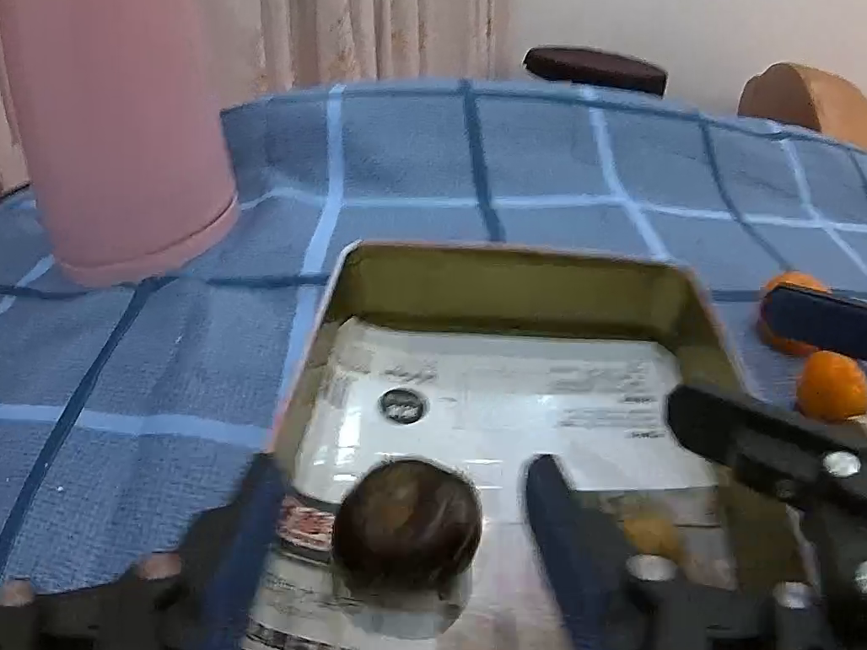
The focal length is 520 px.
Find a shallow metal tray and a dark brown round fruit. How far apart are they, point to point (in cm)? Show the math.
Shallow metal tray: pixel (503, 270), depth ≈ 21.4 cm
Dark brown round fruit: pixel (408, 525), depth ≈ 13.1 cm
Difference across the image ≈ 8.8 cm
Depth difference = 21.4 − 13.1 = 8.3 cm
Straight-line distance = √(difference across the image² + depth difference²) = √(8.8² + 8.3²) = 12.1 cm
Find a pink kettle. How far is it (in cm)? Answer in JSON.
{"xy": [111, 96], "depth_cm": 22.4}
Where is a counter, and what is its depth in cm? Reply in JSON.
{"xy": [412, 155], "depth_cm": 36.4}
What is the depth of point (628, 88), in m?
1.760
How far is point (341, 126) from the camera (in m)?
0.367
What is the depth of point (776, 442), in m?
0.086
